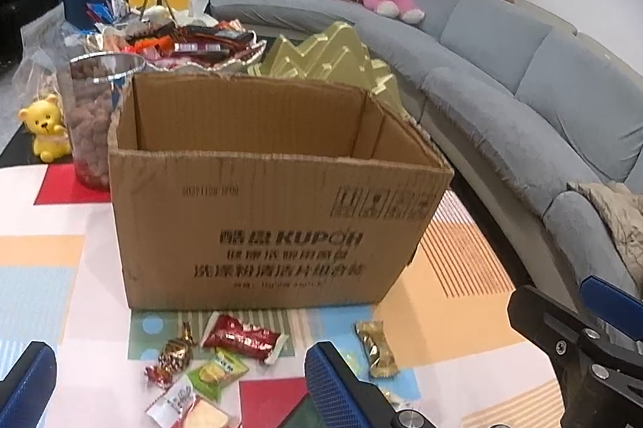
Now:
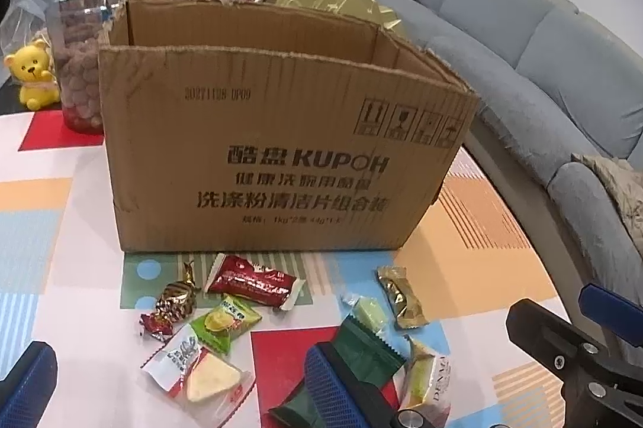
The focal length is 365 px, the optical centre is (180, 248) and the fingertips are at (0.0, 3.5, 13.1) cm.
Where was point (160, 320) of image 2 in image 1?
[161, 371]
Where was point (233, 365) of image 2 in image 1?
[222, 410]
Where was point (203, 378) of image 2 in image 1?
[197, 420]
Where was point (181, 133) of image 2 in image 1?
[179, 222]
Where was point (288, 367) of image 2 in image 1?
[269, 412]
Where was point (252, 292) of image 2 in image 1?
[241, 347]
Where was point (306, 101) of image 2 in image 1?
[287, 194]
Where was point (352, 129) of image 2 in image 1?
[329, 212]
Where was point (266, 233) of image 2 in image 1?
[255, 295]
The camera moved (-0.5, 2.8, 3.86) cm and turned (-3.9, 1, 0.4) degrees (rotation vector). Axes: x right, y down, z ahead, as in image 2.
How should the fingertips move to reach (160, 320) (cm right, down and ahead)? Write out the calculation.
In image 1: (161, 371)
Lens distortion: too large to triangulate
Depth ≈ 21.8 cm
Right of the camera = (x − centre x) × depth ÷ focal length = (160 − 180) × 21.8 ÷ 365 = -1.2 cm
Down from the camera = (y − centre y) × depth ÷ focal length = (320 − 248) × 21.8 ÷ 365 = 4.3 cm
From the fingertips = (right, down, depth) − fingertips = (-1.2, 4.3, 21.8) − (0.0, 3.5, 13.1) = (-1.2, 0.8, 8.7) cm
Between the fingers? no
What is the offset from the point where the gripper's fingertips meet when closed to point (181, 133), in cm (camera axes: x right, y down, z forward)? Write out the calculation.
In image 1: (179, 222)
Lens distortion: small
Without the rotation = (179, 222) rotated by (3.9, -1, -0.4) degrees = (172, 197)
Shift in y = 197 − 133 = 64 px
Pixels from centre = 197 − 248 = -51 px
Depth = (focal length × move down − pixels from centre × move ahead) ÷ shift = (365 × 2.8 − (-51) × 3.86) ÷ 64 = (1022 − (-196.86)) ÷ 64 = 1218.86 ÷ 64 = 19.0 cm
Right of the camera ≈ 0.0 cm
Down from the camera ≈ -6.2 cm
From the fingertips = (right, down, depth) − fingertips = (0.0, -6.2, 19.0) − (0.0, 3.5, 13.1) = (0.0, -9.7, 5.9) cm
Between the fingers? no
